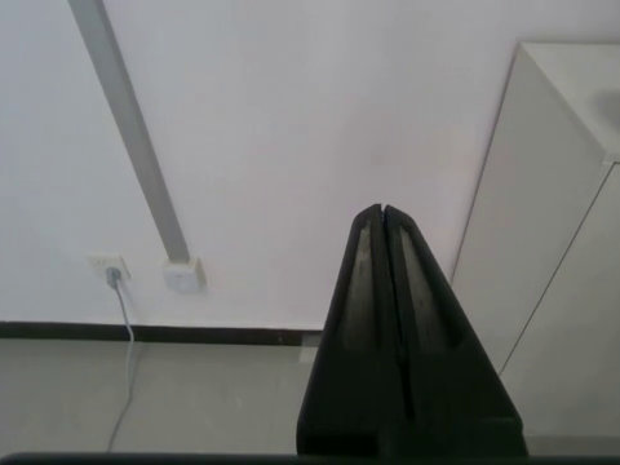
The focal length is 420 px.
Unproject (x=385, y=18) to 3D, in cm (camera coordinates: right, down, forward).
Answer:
(8.8, -24.7, 48.8)

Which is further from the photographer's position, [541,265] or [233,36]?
[233,36]

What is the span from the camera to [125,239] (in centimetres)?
77.7

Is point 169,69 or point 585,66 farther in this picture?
point 169,69

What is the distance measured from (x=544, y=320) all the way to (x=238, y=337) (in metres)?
0.668

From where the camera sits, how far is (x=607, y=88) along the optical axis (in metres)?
0.380

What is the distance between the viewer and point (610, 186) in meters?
0.311

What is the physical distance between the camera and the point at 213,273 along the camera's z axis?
2.692 ft

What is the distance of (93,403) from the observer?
2.982ft

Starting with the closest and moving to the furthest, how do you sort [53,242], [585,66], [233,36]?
[585,66], [233,36], [53,242]

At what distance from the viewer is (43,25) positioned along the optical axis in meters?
0.536

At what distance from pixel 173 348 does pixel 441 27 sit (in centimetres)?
83.2

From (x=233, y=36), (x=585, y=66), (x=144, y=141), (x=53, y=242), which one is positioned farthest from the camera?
(x=53, y=242)

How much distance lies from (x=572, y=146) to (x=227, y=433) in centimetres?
78.5

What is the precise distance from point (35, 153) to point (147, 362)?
1.634 ft

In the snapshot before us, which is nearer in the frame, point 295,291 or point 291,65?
point 291,65

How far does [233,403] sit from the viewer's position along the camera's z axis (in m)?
0.887

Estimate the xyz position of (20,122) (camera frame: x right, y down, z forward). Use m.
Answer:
(-0.400, -0.153, 0.631)

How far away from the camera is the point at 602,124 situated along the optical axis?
337 mm

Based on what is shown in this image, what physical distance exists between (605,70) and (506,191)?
0.542ft

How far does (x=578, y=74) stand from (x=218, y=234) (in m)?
0.567

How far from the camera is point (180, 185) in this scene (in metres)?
0.680

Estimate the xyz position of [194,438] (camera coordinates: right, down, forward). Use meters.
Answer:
(-0.224, 0.402, 0.847)
